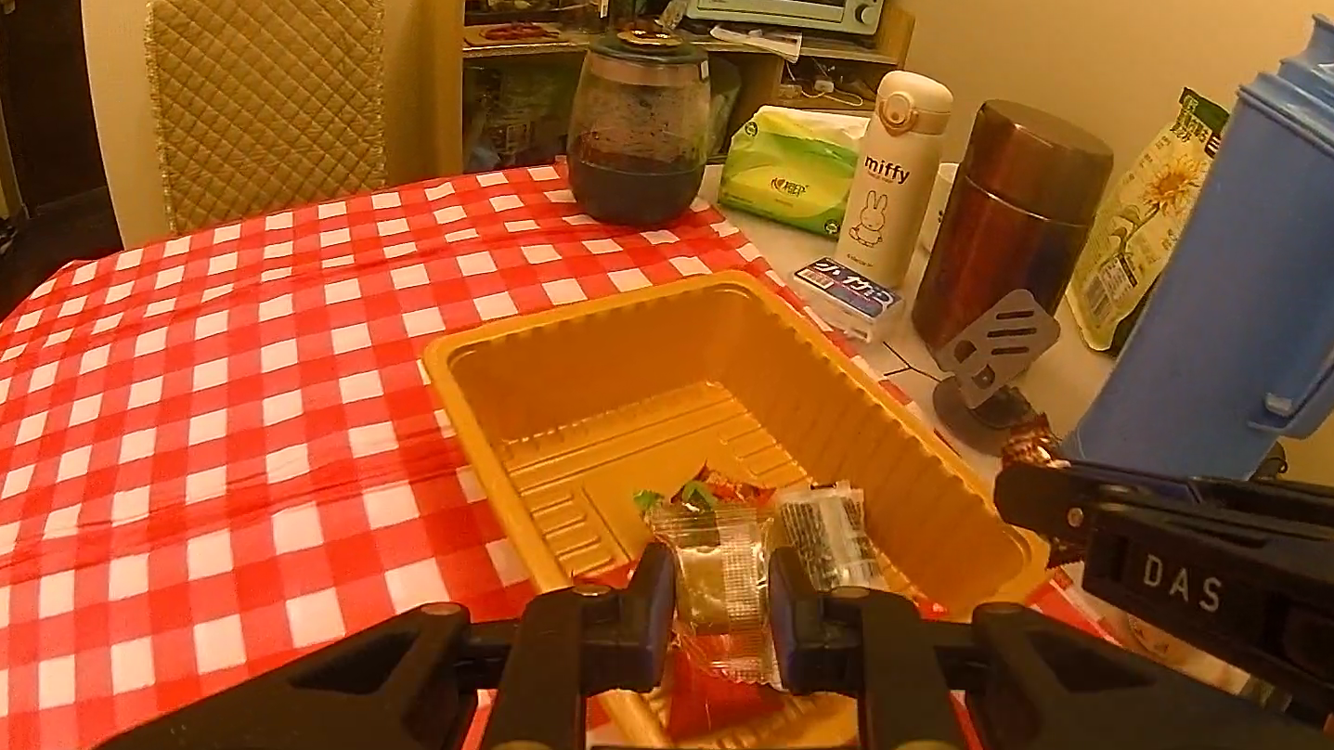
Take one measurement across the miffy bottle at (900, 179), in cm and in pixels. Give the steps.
Real size ≈ 6.4 cm
Endpoints: (856, 168), (932, 188)
Apparent size = √((932 − 856)² + (188 − 168)²) = 79 px
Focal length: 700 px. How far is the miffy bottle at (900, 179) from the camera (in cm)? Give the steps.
Distance from the camera = focal length × real size / apparent size = 700 × 6.4 / 79 = 56.7 cm
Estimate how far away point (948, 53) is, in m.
1.183
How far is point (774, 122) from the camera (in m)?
0.636
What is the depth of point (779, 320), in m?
0.415
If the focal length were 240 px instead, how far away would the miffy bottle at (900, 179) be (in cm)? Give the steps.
Distance from the camera = focal length × real size / apparent size = 240 × 6.4 / 79 = 19.4 cm
